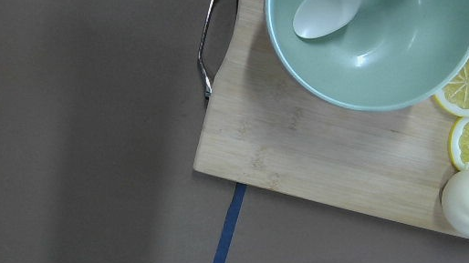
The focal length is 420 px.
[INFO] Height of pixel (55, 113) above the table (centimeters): 0.0
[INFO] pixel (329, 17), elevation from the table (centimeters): 4.2
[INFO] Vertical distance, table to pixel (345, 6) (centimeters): 4.8
